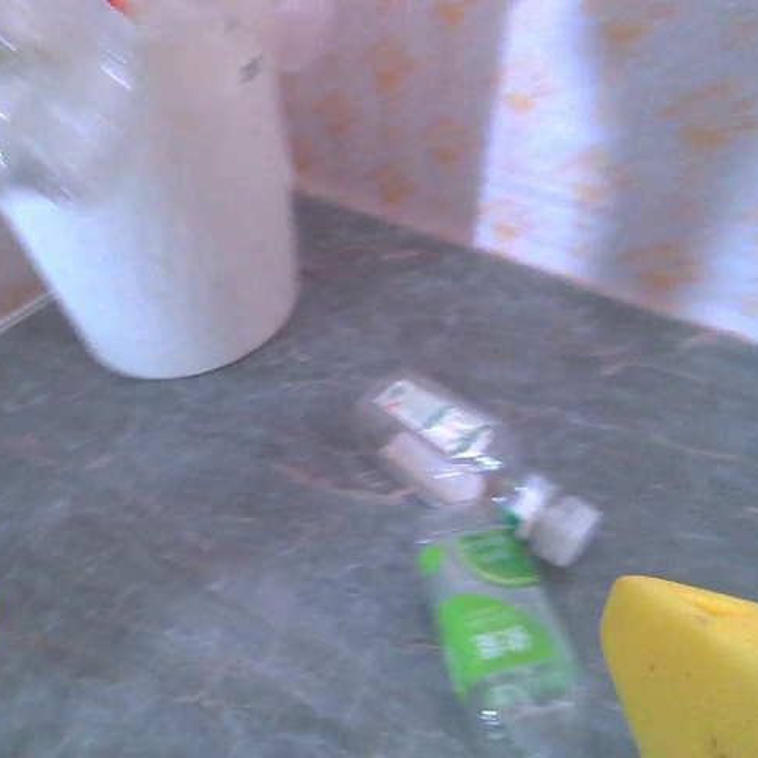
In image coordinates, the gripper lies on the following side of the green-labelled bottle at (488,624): left.
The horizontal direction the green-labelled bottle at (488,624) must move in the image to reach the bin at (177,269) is left.
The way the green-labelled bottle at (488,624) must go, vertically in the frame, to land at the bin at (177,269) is up.
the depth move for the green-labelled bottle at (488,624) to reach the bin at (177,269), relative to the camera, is farther
